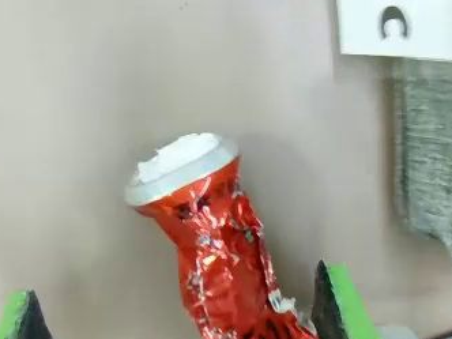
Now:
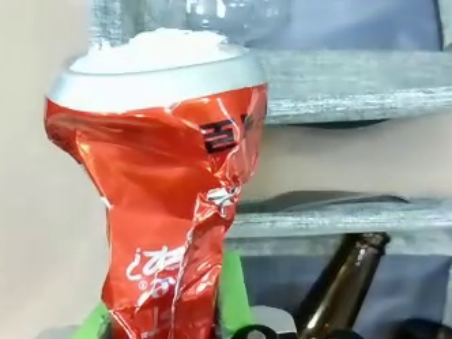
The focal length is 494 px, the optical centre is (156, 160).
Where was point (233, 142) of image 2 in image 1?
moved
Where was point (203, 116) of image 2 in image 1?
moved
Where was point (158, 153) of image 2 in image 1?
moved
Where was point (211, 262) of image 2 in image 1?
moved
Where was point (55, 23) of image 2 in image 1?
[269, 112]
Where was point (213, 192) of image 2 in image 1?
moved
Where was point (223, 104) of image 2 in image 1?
moved
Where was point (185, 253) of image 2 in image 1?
moved
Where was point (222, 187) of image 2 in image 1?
moved
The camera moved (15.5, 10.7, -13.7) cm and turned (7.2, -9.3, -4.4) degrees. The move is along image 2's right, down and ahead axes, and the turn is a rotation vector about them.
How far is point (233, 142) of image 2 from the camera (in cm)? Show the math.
In image 1: it moved, so can't triangulate
Depth by eye ≈ 10.6 cm
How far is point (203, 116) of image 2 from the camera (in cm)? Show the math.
In image 1: it moved, so can't triangulate
Depth by eye ≈ 10.1 cm
